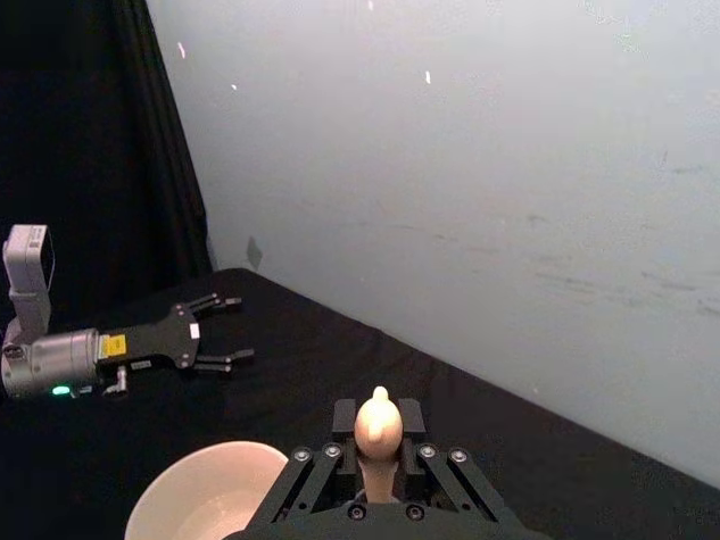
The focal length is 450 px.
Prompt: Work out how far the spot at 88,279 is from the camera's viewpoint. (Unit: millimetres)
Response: Close to 979 mm.

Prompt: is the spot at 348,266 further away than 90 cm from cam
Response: no

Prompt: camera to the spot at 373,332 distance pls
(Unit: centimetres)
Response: About 68.7 cm.

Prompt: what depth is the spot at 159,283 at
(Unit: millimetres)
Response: It's about 1092 mm away.

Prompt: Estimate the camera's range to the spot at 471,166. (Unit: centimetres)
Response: Close to 48.3 cm.

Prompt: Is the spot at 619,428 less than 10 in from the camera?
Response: no

